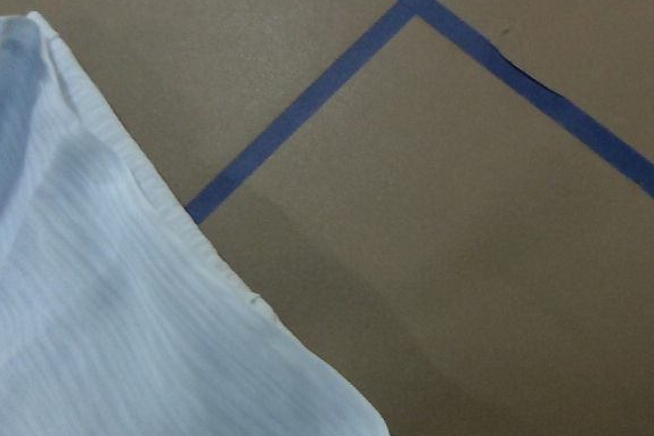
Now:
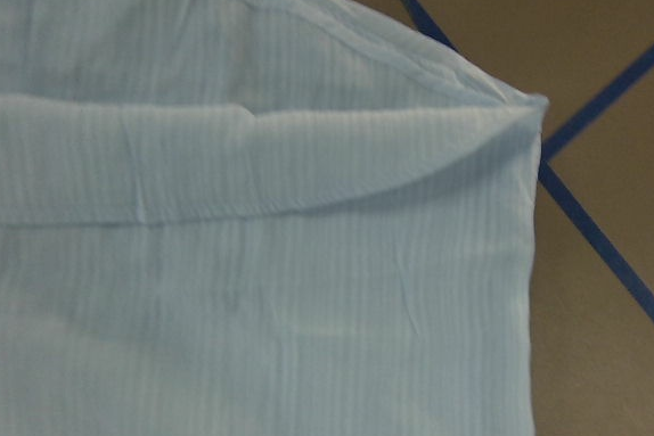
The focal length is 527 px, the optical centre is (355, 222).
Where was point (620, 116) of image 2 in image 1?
out of view
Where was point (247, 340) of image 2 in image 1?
out of view
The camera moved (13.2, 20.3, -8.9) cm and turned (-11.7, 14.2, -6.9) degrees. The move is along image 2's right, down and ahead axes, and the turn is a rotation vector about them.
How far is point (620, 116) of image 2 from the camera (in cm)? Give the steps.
Same point in image 1: out of view, so can't triangulate
Estimated depth ≈ 30.4 cm
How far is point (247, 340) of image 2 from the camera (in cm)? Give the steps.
Same point in image 1: out of view, so can't triangulate
Estimated depth ≈ 27.3 cm
